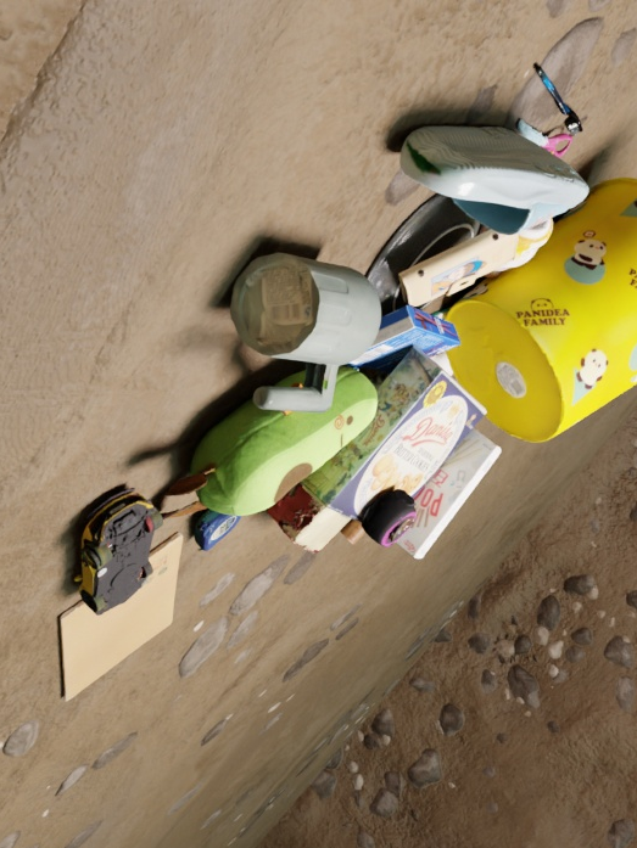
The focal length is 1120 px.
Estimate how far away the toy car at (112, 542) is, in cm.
99.1
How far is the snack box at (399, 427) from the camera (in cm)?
117.8
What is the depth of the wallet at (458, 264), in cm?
104.7
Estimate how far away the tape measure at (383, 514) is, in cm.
117.6
